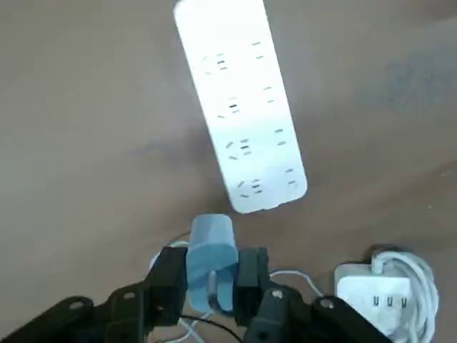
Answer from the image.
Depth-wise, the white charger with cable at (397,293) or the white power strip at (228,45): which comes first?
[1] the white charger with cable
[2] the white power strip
[2]
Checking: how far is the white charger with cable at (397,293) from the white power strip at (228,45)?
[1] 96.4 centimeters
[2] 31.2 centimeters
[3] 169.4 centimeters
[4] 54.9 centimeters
[2]
